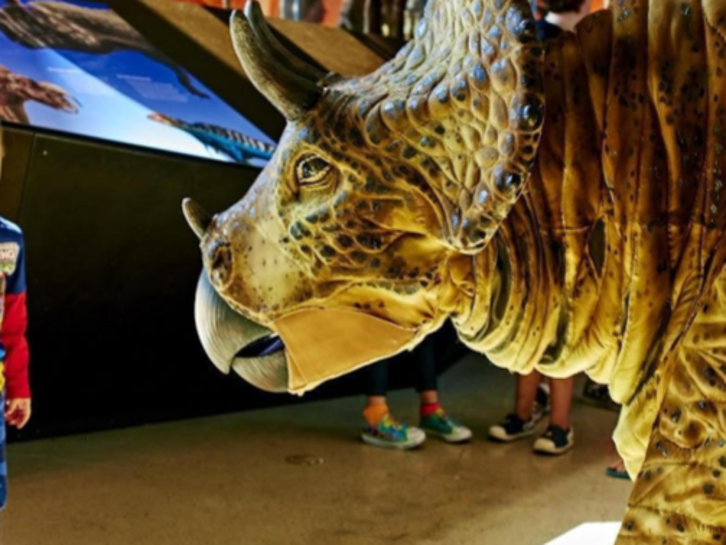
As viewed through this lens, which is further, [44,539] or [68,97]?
[68,97]

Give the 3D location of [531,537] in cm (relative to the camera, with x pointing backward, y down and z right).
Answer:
(-384, 79, 51)

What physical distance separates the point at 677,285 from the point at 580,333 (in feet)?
0.45

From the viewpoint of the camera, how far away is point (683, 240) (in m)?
1.62

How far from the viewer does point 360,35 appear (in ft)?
21.1

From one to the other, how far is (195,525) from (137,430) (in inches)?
43.5

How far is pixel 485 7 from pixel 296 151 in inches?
13.1

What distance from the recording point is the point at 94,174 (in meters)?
4.33

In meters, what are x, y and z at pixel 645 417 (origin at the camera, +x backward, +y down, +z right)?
(-1.72, 0.19, 0.38)

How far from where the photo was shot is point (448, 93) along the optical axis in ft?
5.12

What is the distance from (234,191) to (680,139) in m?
3.27

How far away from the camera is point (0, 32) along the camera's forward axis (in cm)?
447

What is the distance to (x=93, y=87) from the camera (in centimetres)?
453

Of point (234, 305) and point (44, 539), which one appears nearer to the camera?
point (234, 305)

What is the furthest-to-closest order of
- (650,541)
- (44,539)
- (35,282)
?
(35,282)
(44,539)
(650,541)

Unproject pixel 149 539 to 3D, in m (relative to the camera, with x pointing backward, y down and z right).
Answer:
(-3.61, 0.76, -0.61)

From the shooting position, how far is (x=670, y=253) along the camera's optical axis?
1628 mm

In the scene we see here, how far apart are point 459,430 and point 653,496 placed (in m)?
3.58

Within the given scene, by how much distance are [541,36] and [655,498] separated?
618 millimetres

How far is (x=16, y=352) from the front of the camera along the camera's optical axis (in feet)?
10.0

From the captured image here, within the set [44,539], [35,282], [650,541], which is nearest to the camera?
[650,541]

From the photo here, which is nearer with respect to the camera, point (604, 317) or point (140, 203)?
point (604, 317)

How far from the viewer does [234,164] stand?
15.4 ft
